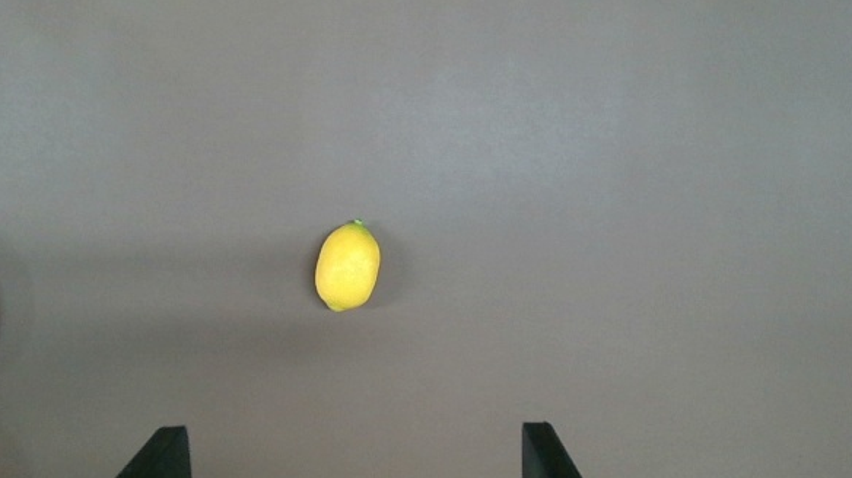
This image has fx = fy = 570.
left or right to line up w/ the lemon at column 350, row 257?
Easy: left.
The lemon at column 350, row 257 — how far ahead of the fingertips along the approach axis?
372 mm more.
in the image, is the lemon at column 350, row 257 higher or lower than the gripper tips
In the image, the lemon at column 350, row 257 appears higher than the gripper tips.
